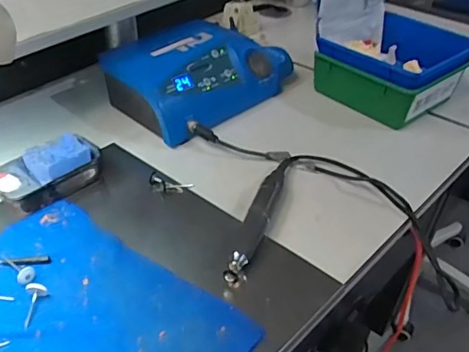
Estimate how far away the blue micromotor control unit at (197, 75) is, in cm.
73.8
